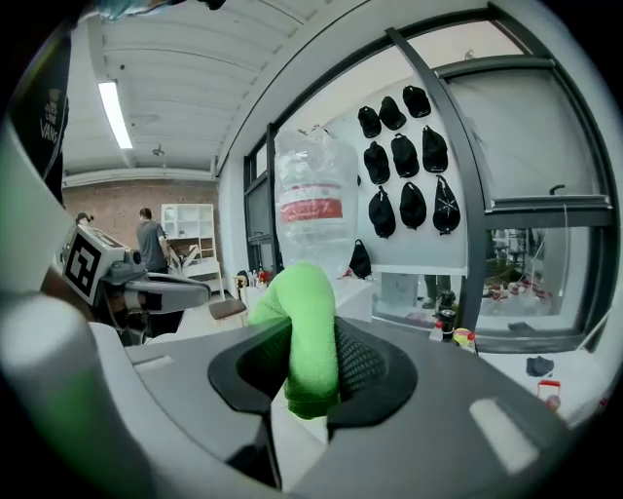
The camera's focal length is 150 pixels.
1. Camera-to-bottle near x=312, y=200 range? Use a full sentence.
Looking through the camera, the bottle near x=312, y=200 is about 386 millimeters away.
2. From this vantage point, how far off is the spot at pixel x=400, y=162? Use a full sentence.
The spot at pixel x=400, y=162 appears at a camera distance of 655 millimeters.
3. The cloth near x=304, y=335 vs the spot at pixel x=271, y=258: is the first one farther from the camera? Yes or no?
no
